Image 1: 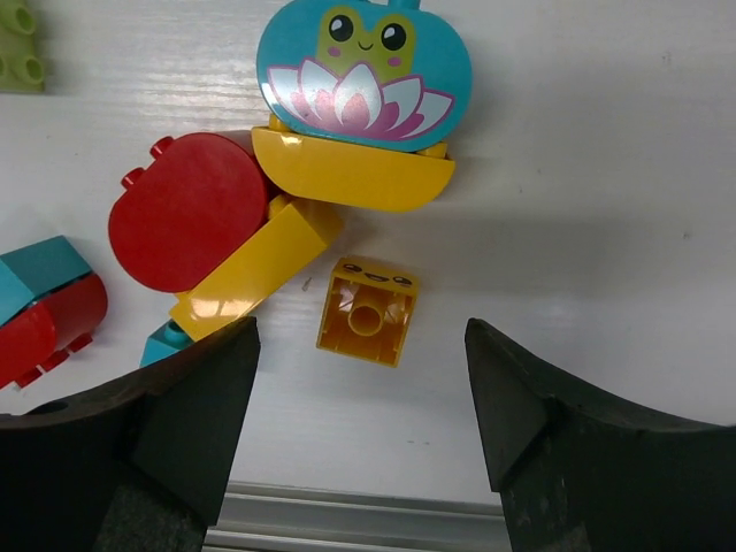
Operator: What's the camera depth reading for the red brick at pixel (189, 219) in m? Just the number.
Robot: 0.149
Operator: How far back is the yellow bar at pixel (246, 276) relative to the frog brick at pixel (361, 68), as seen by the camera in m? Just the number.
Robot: 0.024
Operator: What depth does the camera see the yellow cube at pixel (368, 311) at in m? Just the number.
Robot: 0.170
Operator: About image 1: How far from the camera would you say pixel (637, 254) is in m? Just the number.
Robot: 0.169
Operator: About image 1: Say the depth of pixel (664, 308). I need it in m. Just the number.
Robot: 0.175
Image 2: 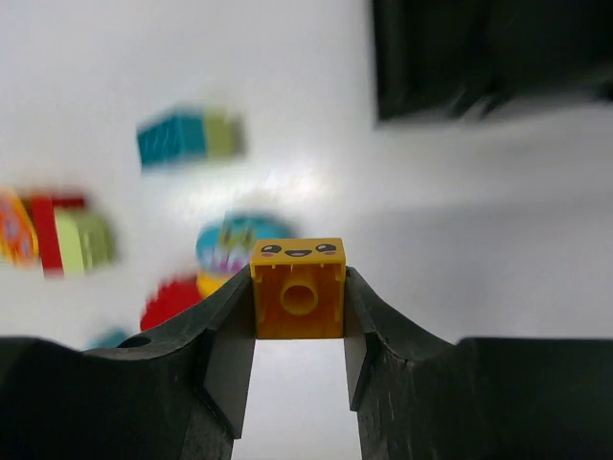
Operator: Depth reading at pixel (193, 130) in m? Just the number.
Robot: 0.250
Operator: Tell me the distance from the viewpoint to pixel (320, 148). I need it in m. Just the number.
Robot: 0.275
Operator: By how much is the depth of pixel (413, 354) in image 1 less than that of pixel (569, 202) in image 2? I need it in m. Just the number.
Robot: 0.058
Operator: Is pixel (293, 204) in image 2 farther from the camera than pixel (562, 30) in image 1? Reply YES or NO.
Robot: YES
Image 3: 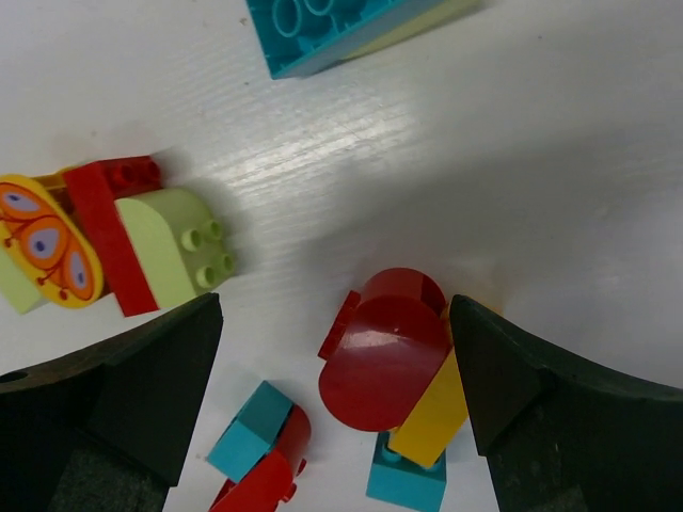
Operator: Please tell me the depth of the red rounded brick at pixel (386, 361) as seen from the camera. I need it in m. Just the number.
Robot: 0.153
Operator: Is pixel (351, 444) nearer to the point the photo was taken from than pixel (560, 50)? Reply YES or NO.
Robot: NO
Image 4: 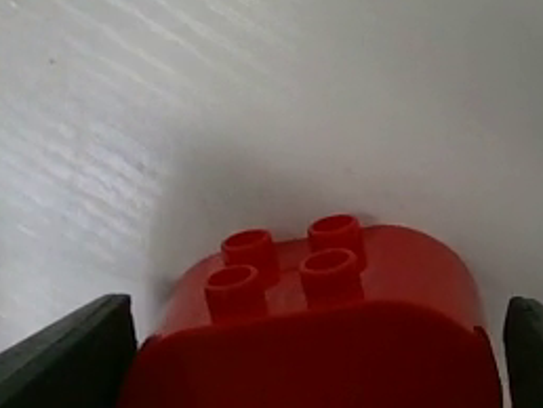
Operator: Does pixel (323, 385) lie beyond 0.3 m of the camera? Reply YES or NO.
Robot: NO
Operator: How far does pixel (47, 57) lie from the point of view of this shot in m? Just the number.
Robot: 0.149
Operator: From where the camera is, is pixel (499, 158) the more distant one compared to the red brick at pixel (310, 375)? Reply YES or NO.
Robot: YES
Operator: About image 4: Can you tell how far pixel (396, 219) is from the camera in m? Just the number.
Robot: 0.151
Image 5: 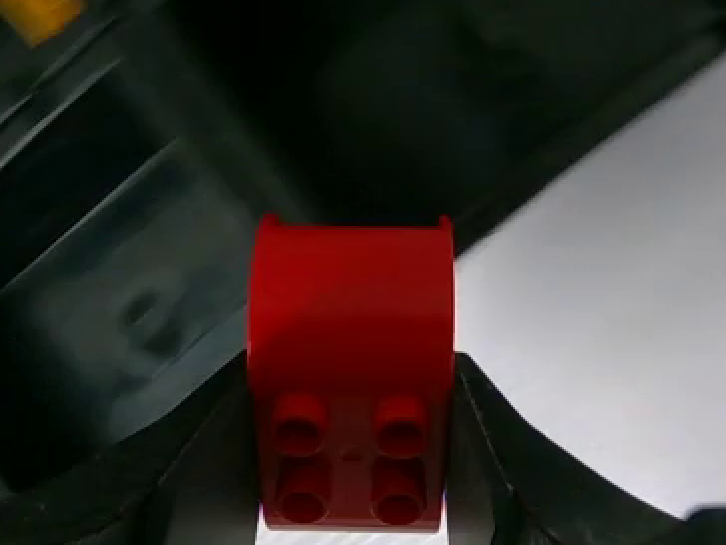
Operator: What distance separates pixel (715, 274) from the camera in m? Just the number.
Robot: 0.274
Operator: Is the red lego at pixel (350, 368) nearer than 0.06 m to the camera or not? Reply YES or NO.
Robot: NO
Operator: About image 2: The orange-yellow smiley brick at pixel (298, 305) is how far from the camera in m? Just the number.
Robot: 0.127
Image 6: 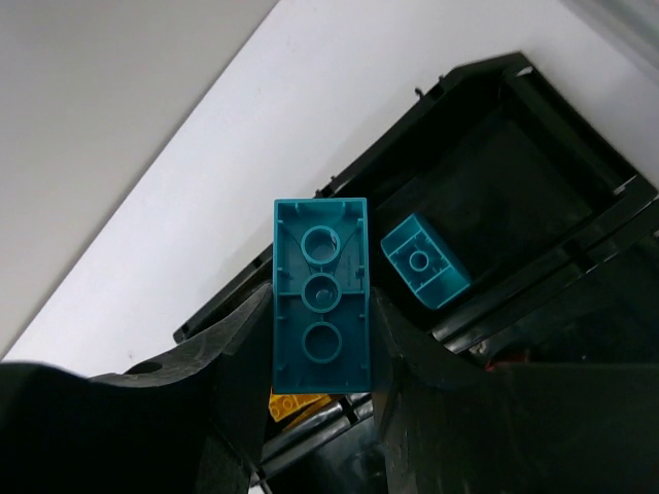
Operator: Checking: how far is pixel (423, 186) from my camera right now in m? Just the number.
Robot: 0.312
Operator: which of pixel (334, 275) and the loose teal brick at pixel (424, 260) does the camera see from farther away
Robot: loose teal brick at pixel (424, 260)
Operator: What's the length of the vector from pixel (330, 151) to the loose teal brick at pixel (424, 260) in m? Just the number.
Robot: 0.135
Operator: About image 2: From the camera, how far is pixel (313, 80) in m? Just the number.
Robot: 0.271
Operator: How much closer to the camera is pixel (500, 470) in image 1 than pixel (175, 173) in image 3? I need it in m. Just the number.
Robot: 0.079
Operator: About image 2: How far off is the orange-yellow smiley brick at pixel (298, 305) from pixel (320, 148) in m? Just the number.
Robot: 0.171
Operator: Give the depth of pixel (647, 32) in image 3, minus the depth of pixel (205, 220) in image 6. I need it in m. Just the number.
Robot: -0.274
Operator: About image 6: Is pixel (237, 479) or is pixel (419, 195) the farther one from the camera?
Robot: pixel (419, 195)
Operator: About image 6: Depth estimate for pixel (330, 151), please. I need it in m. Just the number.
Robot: 0.350
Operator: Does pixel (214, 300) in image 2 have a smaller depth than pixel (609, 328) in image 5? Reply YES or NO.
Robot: YES
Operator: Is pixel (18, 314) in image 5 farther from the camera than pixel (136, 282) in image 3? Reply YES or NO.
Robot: YES
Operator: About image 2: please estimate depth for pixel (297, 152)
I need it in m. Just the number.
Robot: 0.278
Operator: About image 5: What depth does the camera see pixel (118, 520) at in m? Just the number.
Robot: 0.072
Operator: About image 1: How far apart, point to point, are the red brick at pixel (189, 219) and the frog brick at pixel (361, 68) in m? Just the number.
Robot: 0.074
